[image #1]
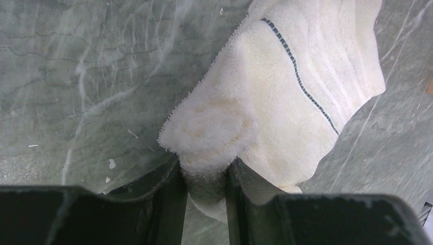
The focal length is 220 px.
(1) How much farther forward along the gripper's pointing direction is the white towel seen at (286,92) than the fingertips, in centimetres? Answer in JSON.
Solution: {"estimate_cm": 4.0}
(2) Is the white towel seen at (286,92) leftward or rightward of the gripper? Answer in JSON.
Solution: {"estimate": "right"}
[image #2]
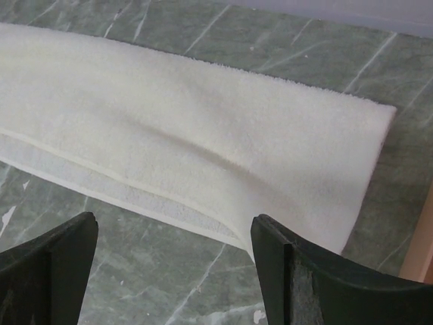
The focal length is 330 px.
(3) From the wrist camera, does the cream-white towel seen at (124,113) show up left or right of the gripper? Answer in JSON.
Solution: {"estimate": "left"}
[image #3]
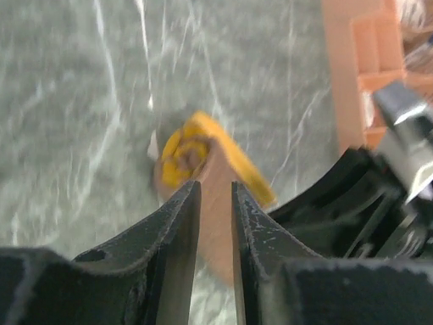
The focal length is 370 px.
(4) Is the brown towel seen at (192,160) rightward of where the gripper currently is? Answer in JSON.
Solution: {"estimate": false}
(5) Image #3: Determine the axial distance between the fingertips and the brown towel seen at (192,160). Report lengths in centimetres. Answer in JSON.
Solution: {"estimate_cm": 8.6}
